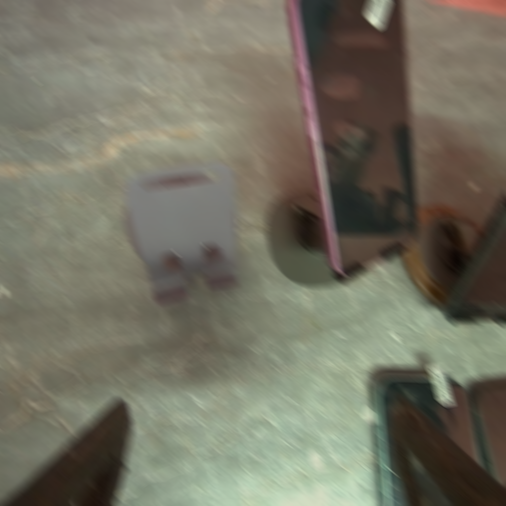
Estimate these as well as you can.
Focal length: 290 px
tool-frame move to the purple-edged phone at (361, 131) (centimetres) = right 6, up 7 and forward 11
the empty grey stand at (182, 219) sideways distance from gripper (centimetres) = left 4
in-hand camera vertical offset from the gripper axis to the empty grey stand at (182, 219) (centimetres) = up 3
